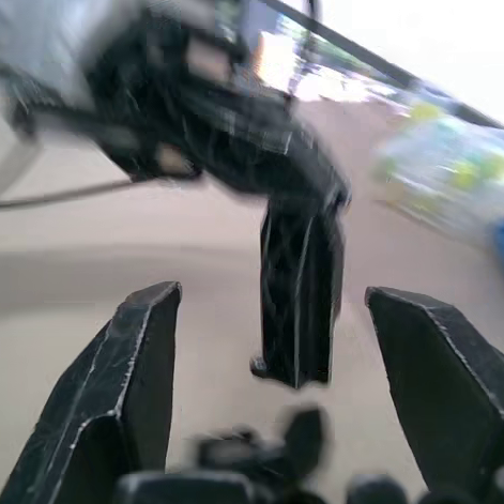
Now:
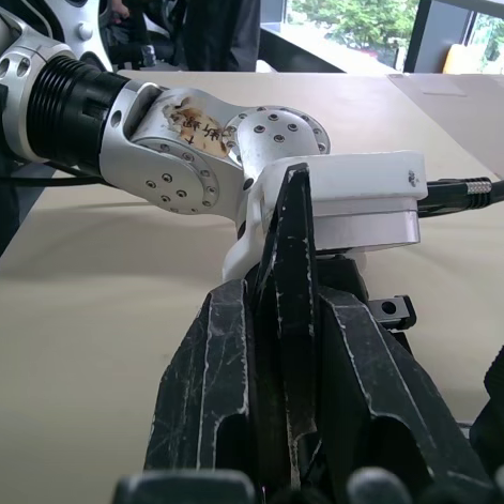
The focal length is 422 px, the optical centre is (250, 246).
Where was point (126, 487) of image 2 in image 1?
on the gripper
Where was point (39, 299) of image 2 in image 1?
out of view
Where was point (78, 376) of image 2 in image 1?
out of view
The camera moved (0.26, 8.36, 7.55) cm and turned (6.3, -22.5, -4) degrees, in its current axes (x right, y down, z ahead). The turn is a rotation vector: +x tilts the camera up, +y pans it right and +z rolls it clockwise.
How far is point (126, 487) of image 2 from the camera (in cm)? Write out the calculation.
Same point in image 1: it moves with the camera, so can't triangulate
Depth ≈ 4.5 cm
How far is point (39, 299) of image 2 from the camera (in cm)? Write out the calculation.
Same point in image 1: out of view, so can't triangulate
Depth ≈ 22.9 cm
